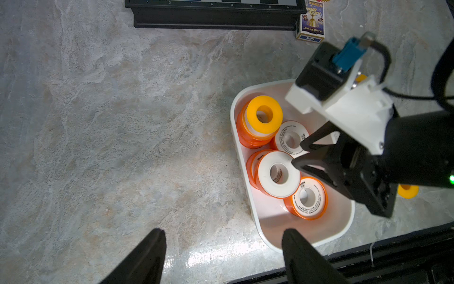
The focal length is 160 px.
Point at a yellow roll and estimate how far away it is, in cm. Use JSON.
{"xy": [264, 104], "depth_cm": 24.9}
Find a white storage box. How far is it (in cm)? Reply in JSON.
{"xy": [273, 219], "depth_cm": 28.8}
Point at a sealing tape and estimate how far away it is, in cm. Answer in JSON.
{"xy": [306, 204], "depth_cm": 28.6}
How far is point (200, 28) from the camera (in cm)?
34.2
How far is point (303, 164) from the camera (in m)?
0.214
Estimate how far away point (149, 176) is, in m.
0.280
